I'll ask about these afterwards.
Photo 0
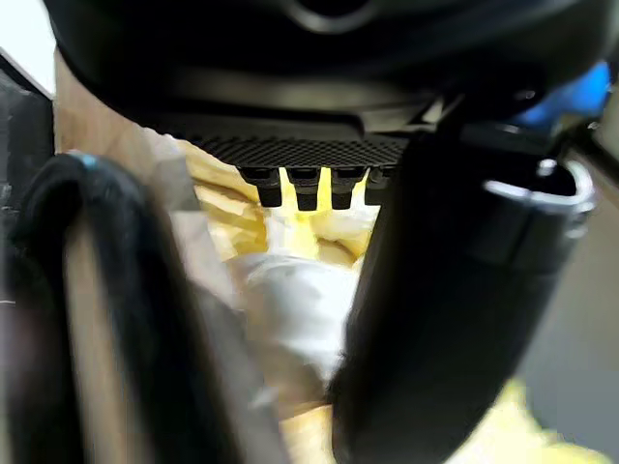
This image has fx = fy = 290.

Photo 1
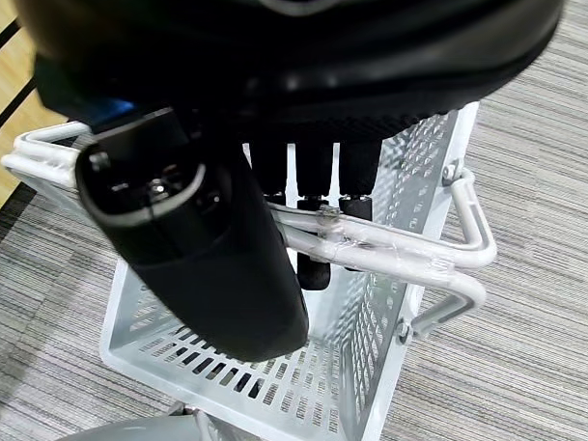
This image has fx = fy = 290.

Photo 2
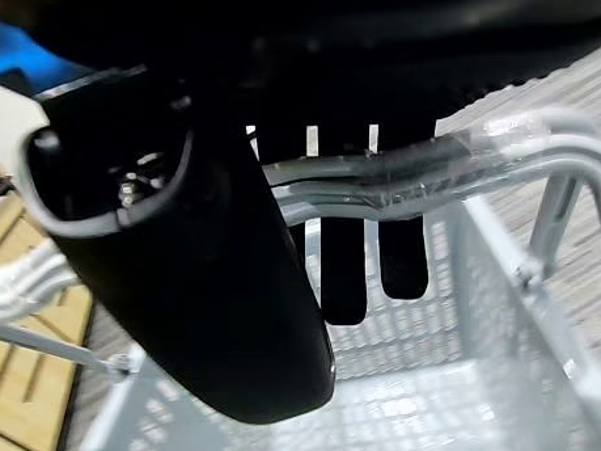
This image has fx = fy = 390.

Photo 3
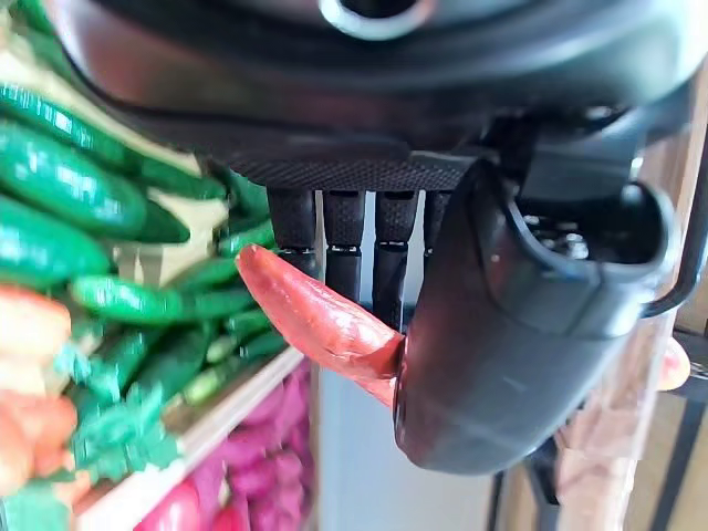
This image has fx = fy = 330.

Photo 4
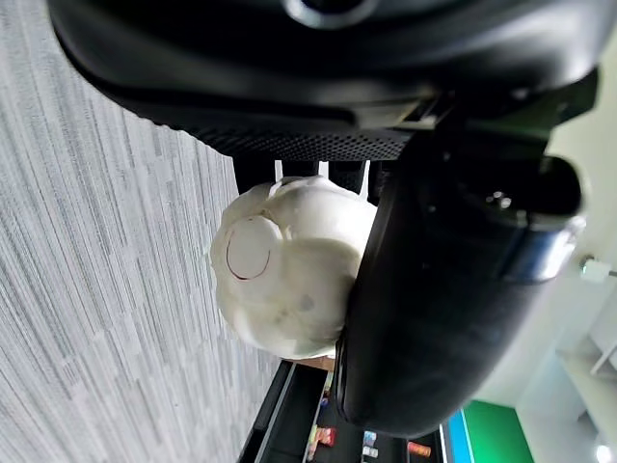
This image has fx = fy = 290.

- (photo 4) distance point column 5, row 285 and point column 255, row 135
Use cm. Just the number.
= 92.3
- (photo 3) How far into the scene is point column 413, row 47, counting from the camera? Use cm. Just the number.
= 4.0
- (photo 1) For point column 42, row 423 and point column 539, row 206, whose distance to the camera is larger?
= point column 539, row 206
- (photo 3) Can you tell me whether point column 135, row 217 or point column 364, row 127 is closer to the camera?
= point column 364, row 127
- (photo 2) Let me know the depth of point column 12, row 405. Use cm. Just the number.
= 97.1
